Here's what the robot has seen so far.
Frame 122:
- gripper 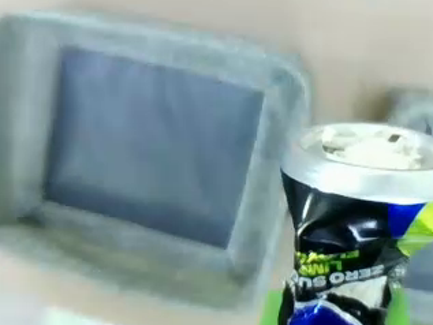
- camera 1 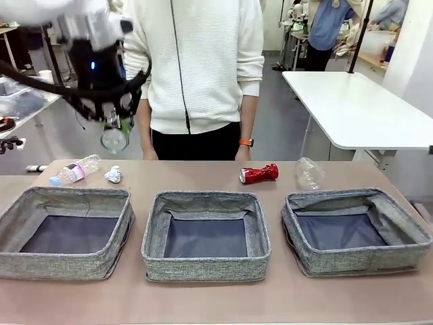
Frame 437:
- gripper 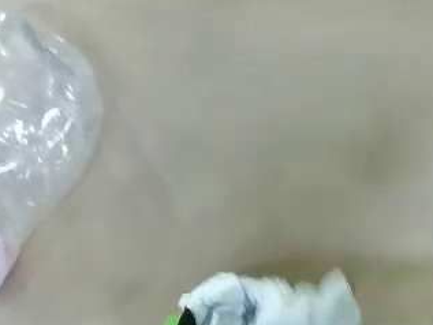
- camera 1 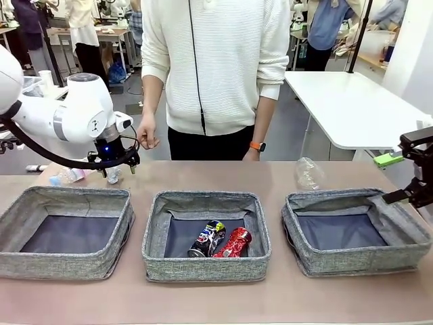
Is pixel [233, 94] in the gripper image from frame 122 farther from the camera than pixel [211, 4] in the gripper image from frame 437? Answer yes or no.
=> Yes
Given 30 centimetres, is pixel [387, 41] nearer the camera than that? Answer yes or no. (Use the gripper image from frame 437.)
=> Yes
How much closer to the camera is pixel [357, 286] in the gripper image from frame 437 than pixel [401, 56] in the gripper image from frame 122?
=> 25.4 centimetres
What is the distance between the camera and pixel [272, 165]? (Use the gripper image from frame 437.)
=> 15.3 centimetres
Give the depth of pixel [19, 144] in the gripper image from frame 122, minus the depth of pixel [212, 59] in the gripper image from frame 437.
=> 33.4 centimetres
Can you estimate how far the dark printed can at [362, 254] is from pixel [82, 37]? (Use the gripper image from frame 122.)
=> 39.9 centimetres
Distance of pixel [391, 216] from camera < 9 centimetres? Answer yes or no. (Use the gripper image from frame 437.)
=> No
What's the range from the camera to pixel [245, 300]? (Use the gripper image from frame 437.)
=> 14.0 centimetres
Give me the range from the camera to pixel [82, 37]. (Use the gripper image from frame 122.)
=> 45.1 centimetres
